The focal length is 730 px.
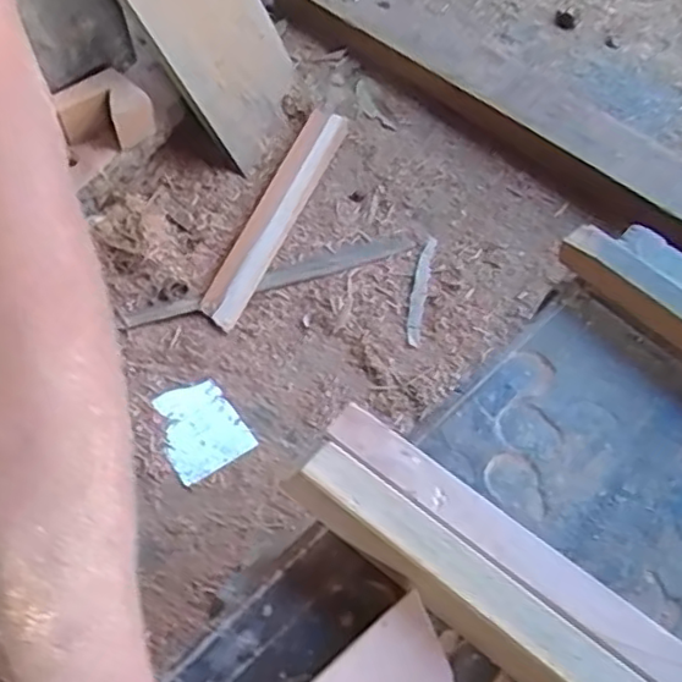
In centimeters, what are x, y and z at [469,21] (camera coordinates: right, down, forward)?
(26.8, -66.4, 151.2)

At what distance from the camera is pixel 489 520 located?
39.3 centimetres

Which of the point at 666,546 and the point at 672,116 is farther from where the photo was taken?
the point at 672,116

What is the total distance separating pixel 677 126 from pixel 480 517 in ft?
4.253

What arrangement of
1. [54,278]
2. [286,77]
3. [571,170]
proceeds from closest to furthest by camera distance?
[54,278]
[571,170]
[286,77]

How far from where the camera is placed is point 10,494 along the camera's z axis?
10.36 inches

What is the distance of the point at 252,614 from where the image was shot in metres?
0.409

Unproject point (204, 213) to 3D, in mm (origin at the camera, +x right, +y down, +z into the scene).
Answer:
(-227, -213, 1215)

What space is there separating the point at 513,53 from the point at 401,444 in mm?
1321

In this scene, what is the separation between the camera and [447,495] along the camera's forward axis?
39.9cm

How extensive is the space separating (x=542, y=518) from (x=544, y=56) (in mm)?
1424

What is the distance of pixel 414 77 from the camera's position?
142.8 cm

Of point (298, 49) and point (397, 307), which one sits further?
point (298, 49)

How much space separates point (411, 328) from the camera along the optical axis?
111.8cm

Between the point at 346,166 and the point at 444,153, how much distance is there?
19.1 centimetres

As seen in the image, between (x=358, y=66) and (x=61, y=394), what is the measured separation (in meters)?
1.365

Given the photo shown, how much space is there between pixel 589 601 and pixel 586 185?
100.7 cm

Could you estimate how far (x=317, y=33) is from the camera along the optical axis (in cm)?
152.7

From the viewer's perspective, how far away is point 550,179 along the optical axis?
1.296 metres

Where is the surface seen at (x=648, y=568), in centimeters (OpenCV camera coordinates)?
(18.5, 13.7, 43.9)

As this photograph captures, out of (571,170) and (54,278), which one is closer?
(54,278)

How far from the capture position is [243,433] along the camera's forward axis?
100.5 cm

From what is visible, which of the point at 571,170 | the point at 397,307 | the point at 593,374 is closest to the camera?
the point at 593,374
